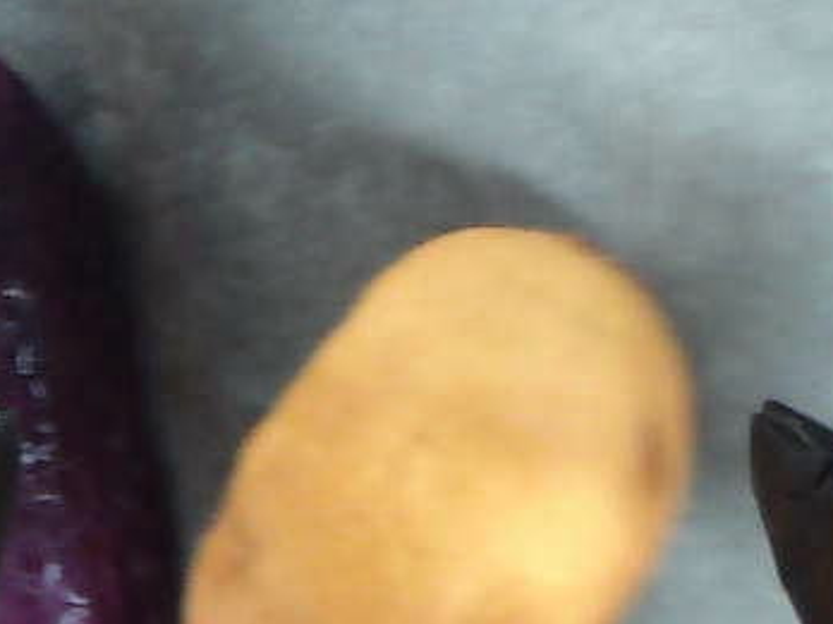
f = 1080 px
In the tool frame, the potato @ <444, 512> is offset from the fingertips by 0.7 cm right, 1.6 cm down and 0.8 cm forward.
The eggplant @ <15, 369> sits 9.1 cm from the gripper's fingertips.
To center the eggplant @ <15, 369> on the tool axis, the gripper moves 6.7 cm left and 2.1 cm down.
